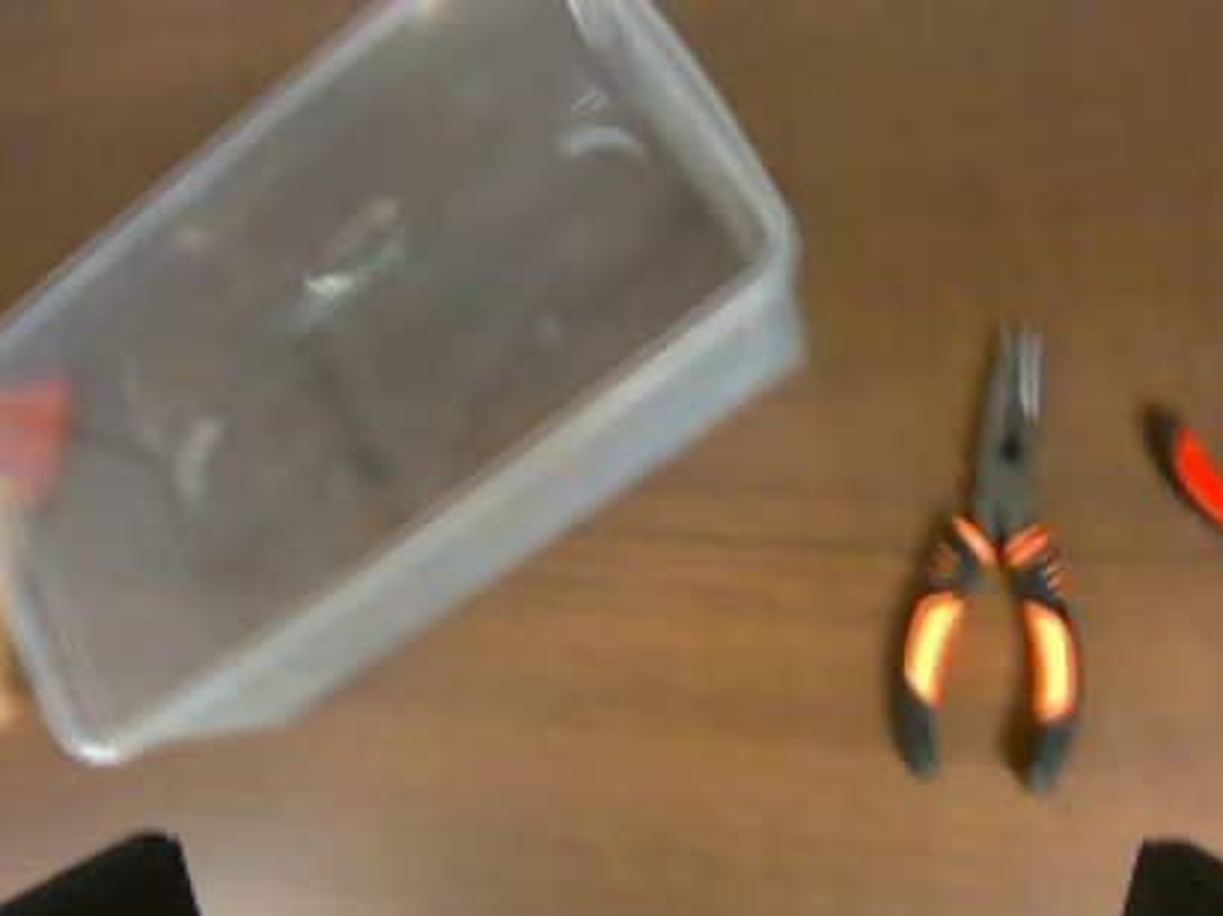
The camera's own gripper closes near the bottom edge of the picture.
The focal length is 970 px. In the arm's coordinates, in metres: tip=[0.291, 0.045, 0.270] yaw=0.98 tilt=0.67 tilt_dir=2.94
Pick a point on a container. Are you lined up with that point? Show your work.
Container: pixel (432, 307)
Going straight down, the gripper lands at: (883, 760)
Offset right in the image ≈ -0.198 m
Offset up in the image ≈ 0.204 m
Image right, in the arm's axes = (cos(yaw), sin(yaw)) = (cos(0.98), sin(0.98)) = (0.557, 0.830)
Image up, in the arm's axes = (-sin(yaw), cos(yaw)) = (-0.830, 0.557)
Move = offset right · image right + offset up · image up = -0.198 · (0.557, 0.830) + 0.204 · (-0.830, 0.557) = (-0.280, -0.051) m
Goal = tip + move = (0.291, 0.045) + (-0.280, -0.051) = (0.011, -0.006) m
Length of the move = √((-0.280)² + (-0.051)²) = 0.285 m
Lined up (within 0.02 m)? 0.285 ≥ 0.02, so no
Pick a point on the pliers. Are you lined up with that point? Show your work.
Pliers: pixel (995, 536)
Going straight down, the gripper lands at: (883, 760)
Offset right in the image ≈ 0.044 m
Offset up in the image ≈ 0.081 m
Image right, in the arm's axes = (cos(yaw), sin(yaw)) = (cos(0.98), sin(0.98)) = (0.557, 0.830)
Image up, in the arm's axes = (-sin(yaw), cos(yaw)) = (-0.830, 0.557)
Move = offset right · image right + offset up · image up = 0.044 · (0.557, 0.830) + 0.081 · (-0.830, 0.557) = (-0.043, 0.082) m
Goal = tip + move = (0.291, 0.045) + (-0.043, 0.082) = (0.248, 0.127) m
Length of the move = √((-0.043)² + 0.082²) = 0.093 m
Lined up (within 0.02 m)? 0.093 ≥ 0.02, so no
